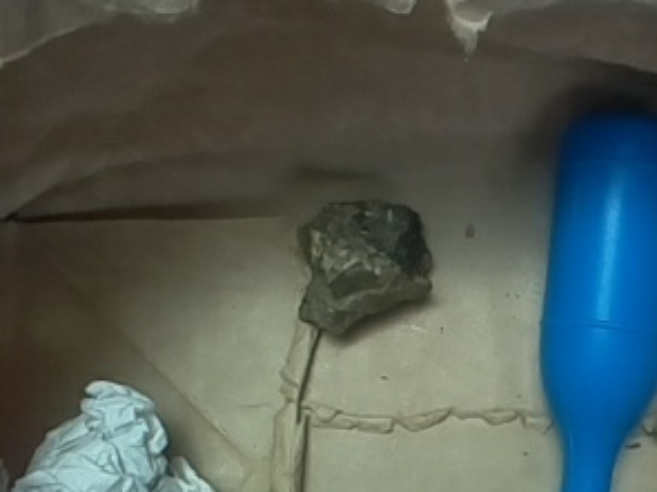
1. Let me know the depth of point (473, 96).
roughly 20.6 centimetres
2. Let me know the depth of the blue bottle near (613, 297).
roughly 17.8 centimetres
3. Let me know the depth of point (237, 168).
roughly 22.2 centimetres
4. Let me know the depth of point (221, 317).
roughly 21.7 centimetres
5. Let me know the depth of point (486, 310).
roughly 21.1 centimetres
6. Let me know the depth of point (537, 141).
roughly 21.2 centimetres
